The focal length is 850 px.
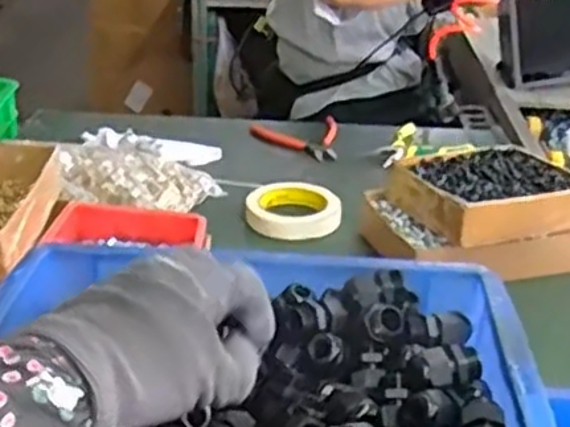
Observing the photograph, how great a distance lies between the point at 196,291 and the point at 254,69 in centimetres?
160.6

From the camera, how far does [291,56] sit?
1.777 metres

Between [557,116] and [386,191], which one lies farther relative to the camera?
[557,116]

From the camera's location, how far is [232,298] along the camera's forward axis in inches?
16.81

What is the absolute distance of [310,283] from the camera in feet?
1.730

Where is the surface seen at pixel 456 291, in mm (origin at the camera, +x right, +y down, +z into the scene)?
(107, 49, 532)

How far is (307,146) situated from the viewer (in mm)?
1163

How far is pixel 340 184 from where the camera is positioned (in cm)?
112.4

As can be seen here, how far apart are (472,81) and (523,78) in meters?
0.444

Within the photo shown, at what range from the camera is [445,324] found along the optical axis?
48.5 centimetres

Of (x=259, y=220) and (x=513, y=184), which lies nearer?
(x=513, y=184)

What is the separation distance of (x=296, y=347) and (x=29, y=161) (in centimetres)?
43.2

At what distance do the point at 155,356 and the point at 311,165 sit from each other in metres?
0.785

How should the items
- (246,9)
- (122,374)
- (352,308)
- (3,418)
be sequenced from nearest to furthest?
(3,418), (122,374), (352,308), (246,9)

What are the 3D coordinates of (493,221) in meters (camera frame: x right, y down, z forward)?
(0.200, 0.008, 0.818)

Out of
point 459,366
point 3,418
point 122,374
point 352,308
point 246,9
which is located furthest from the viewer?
point 246,9

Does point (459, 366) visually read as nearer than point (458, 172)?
Yes

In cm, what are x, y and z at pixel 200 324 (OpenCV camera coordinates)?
(-3.9, 5.1, 39.1)

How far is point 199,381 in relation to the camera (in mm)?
393

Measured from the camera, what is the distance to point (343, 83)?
1.738 m

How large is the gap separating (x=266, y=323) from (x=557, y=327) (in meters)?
0.408

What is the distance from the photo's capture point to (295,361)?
0.498 meters

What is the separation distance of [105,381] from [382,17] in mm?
1336
